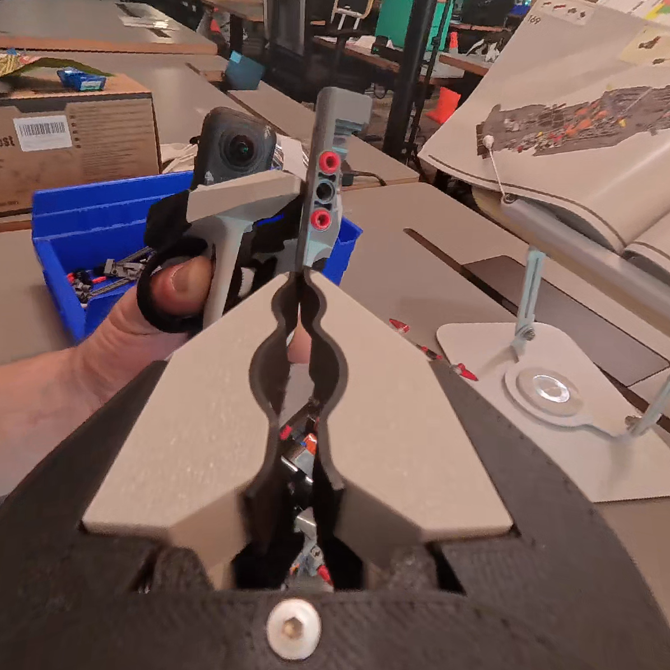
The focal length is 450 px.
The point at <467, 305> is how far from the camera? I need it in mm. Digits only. 591
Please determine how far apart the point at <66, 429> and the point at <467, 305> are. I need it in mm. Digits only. 475
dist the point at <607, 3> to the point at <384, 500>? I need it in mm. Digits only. 577
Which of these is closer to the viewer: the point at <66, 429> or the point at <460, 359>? point at <66, 429>
